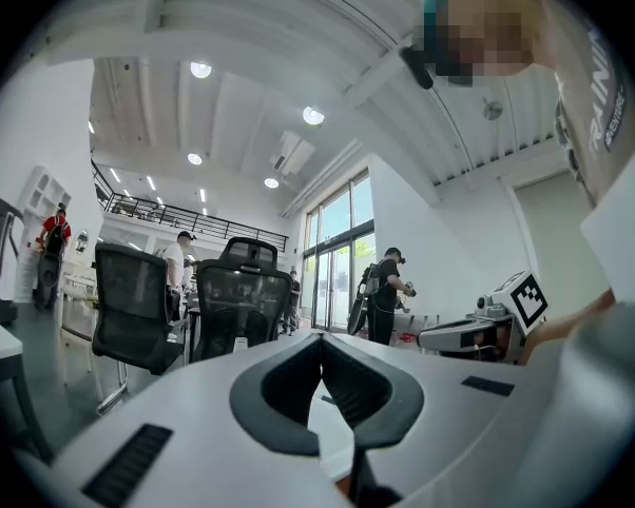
Measured from the camera, the spot at pixel (369, 240) is 3.6 meters away.
The spot at pixel (346, 254) lies at a distance from the spot at pixel (380, 246) of about 1.4 meters.
By my estimate, the spot at pixel (346, 254) is 4.2 meters from the camera.
When the spot at pixel (380, 246) and the spot at pixel (430, 234) are compared by camera distance, the farther is the spot at pixel (380, 246).
Ranking the spot at pixel (268, 172) and the spot at pixel (437, 330) by depth, the farther comes out as the spot at pixel (268, 172).
